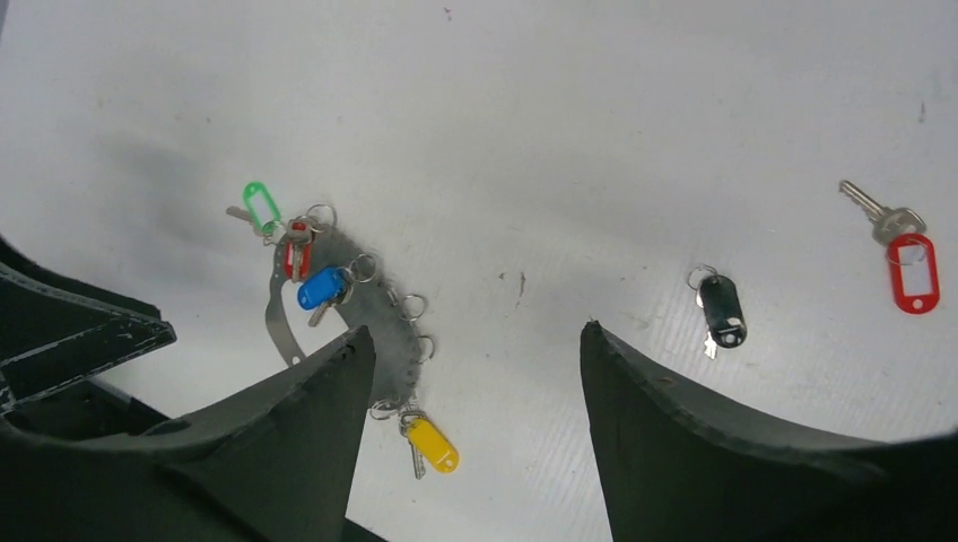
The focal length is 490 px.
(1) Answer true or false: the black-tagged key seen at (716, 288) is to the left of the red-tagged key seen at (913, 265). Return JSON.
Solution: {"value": "true"}
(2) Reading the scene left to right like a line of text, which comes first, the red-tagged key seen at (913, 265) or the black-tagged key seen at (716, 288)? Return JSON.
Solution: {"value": "the black-tagged key"}
